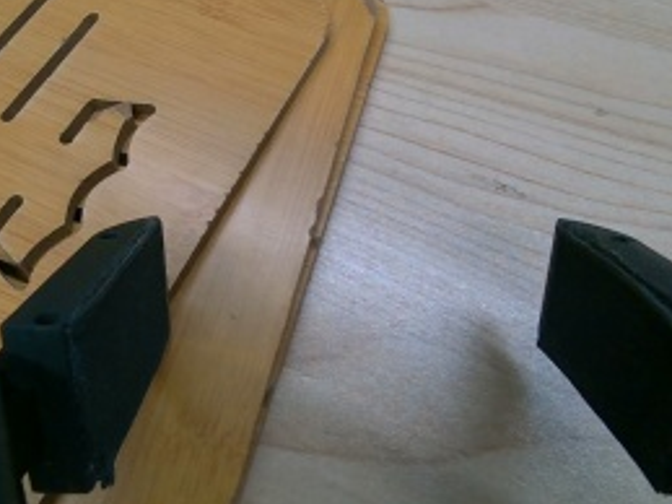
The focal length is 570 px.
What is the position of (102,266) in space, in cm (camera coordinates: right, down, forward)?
(-3.2, 0.2, 7.6)

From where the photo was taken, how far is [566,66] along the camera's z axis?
0.475ft

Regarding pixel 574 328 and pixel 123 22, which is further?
pixel 123 22

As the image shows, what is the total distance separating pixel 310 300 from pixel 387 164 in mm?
37

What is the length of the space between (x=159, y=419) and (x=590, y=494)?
8.0 cm

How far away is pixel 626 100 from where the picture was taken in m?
0.141

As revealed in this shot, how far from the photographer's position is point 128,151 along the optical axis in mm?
122

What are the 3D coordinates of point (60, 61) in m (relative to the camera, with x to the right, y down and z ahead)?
(-0.066, -0.046, 0.130)

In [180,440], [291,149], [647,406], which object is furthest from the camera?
[291,149]

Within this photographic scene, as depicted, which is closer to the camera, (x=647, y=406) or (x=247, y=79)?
(x=647, y=406)

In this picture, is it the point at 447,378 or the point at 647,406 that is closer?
the point at 647,406

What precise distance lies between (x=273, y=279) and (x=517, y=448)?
0.057 metres

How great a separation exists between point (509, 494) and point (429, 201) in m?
0.061

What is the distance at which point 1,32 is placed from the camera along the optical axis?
0.133 metres

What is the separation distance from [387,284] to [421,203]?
0.83 inches

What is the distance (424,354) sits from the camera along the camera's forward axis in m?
0.115

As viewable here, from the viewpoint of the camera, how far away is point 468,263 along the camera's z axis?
4.84 inches

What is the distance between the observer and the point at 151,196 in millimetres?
117

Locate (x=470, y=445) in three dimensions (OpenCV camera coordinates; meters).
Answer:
(0.025, 0.037, 0.109)

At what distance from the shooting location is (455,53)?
5.71 inches

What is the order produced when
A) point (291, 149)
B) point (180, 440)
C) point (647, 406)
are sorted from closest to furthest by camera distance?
1. point (647, 406)
2. point (180, 440)
3. point (291, 149)

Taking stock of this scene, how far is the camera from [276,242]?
0.378 feet

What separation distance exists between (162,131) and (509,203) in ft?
0.262
